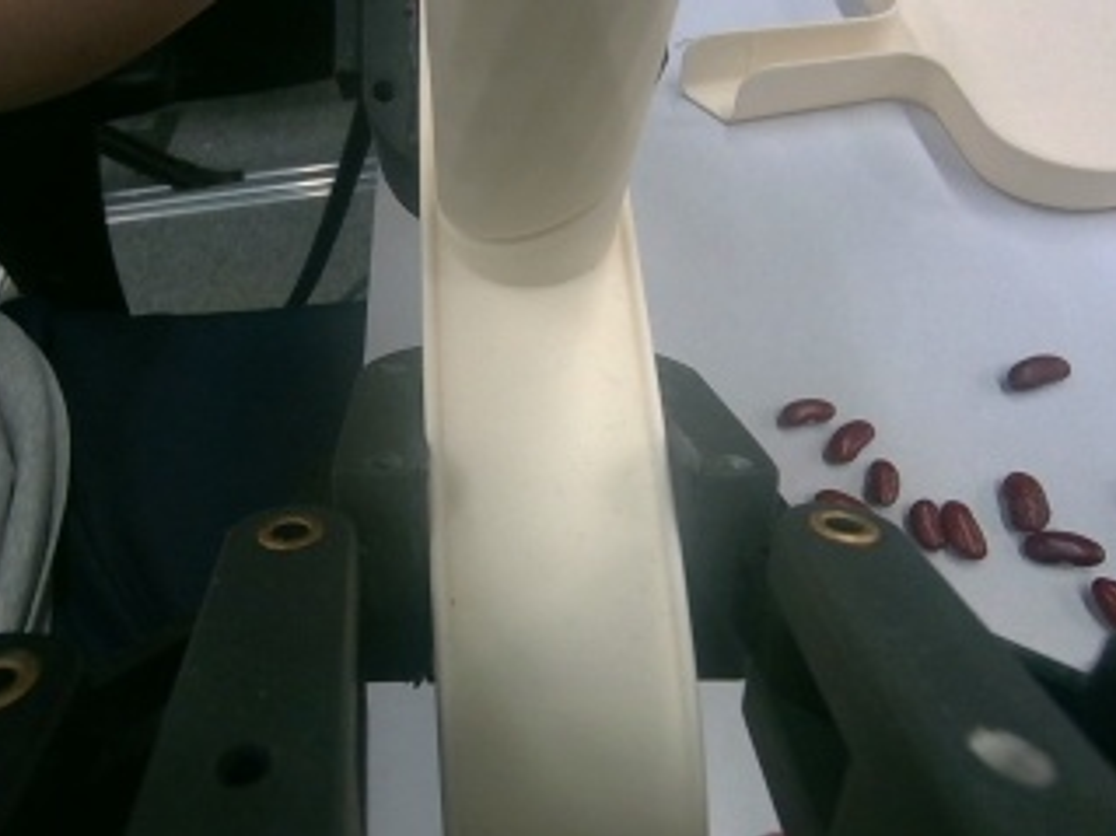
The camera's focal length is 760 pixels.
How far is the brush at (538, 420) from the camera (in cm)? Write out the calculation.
True span ~ 2.6 cm
Edges: (425, 424), (659, 416)
Apparent span = sqrt((659 - 425)**2 + (424 - 416)**2) = 234 px
Depth = focal length * true span / apparent span = 760 * 2.6 / 234 = 8.4 cm
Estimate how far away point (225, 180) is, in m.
1.357
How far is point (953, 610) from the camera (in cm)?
6.1
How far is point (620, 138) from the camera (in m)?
0.081
